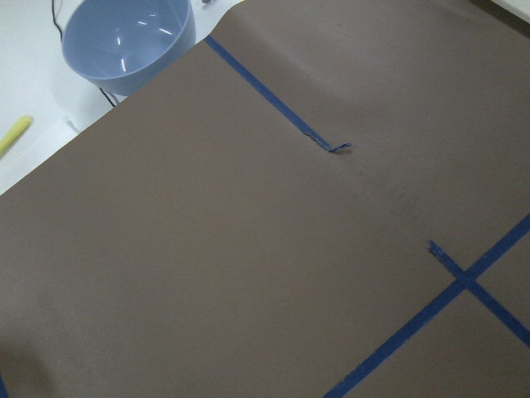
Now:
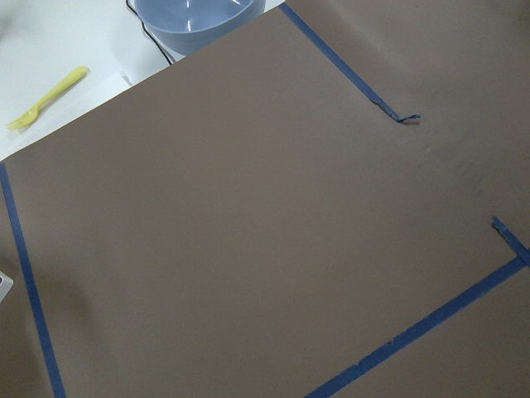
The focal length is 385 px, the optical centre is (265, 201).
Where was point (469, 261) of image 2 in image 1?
[409, 290]
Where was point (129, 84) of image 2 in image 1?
[74, 130]
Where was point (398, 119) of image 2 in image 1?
[330, 149]
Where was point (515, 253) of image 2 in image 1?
[454, 276]
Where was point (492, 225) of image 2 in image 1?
[429, 251]
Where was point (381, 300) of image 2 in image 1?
[329, 340]
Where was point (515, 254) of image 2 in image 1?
[454, 278]
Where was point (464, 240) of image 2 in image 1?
[403, 269]
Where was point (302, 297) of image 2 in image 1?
[254, 346]
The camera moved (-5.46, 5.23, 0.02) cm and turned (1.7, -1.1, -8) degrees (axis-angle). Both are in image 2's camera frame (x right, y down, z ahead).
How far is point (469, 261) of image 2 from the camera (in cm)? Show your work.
Same point in image 1: (409, 290)
Lens distortion: small
Corrected for the turn = (409, 290) rotated by (-1.7, 1.1, 8) degrees = (404, 323)
Parallax in x = 404 - 469 = -65 px
Pixels from centre = 404 - 265 = 139 px
Depth = (focal length · move right - pixels from centre · move ahead) / parallax = (385 · (-5.46) - 139 · 0.02) / (-65) = (-2102.1 - 2.78) / (-65) = -2104.88 / (-65) = 32.4 cm
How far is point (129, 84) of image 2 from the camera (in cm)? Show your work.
Same point in image 1: (74, 130)
Lens distortion: small
Corrected for the turn = (74, 130) rotated by (-1.7, 1.1, 8) degrees = (95, 117)
Parallax in x = 95 - 129 = -34 px
Pixels from centre = 95 - 265 = -170 px
Depth = (focal length · move right - pixels from centre · move ahead) / parallax = (385 · (-5.46) - (-170) · 0.02) / (-34) = (-2102.1 - (-3.4)) / (-34) = -2098.7 / (-34) = 61.7 cm
